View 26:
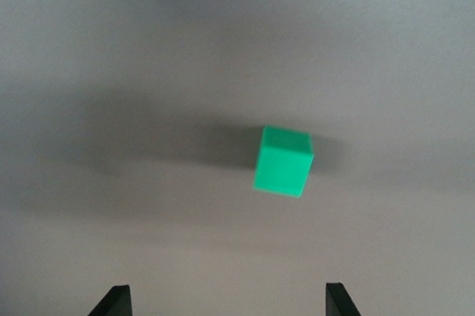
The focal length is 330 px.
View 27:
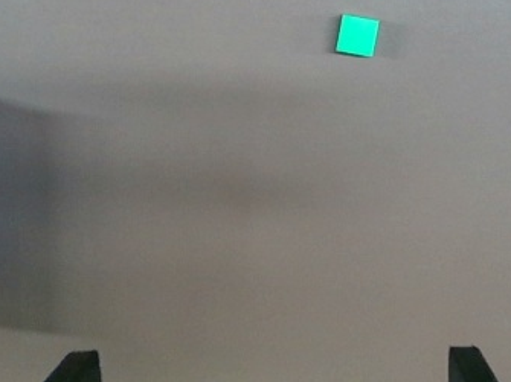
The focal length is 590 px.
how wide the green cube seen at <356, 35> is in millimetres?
39 mm
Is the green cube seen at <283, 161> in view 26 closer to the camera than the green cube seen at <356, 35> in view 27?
Yep
